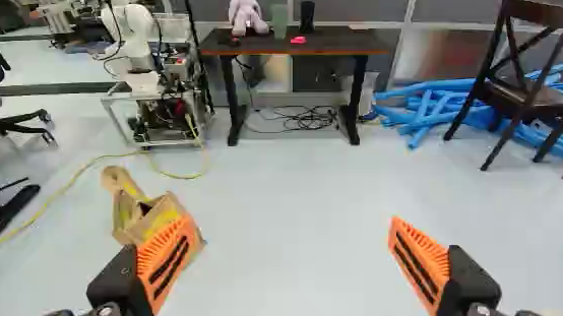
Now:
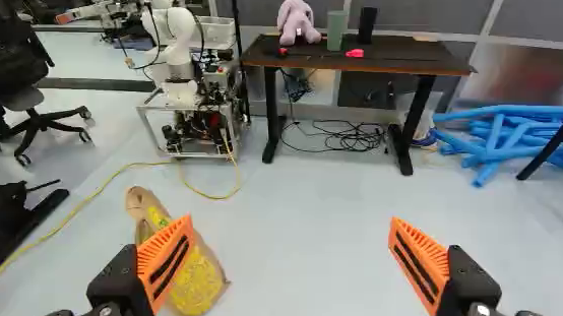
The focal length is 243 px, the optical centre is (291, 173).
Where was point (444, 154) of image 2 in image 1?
[386, 126]
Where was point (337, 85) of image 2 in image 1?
[291, 74]
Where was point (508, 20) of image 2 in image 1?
[425, 8]
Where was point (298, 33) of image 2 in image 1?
[248, 25]
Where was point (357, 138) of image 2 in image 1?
[312, 119]
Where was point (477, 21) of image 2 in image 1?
[400, 10]
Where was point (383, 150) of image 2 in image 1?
[335, 127]
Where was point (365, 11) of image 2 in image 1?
[303, 5]
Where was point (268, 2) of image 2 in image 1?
[218, 0]
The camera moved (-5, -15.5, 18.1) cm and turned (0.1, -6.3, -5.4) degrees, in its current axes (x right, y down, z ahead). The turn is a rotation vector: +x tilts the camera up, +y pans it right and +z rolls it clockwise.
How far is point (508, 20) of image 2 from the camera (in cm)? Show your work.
In image 1: (425, 8)
Lens distortion: too large to triangulate
Depth by eye ≈ 135.2 cm
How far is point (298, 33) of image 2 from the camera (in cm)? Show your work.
In image 1: (248, 25)
Lens distortion: small
Without the rotation = (248, 25) rotated by (-0.1, 6.3, 5.4) degrees = (289, 25)
Parallax in x = 289 − 298 = -9 px, too small to triangulate
Depth by eye ≈ 127.5 cm
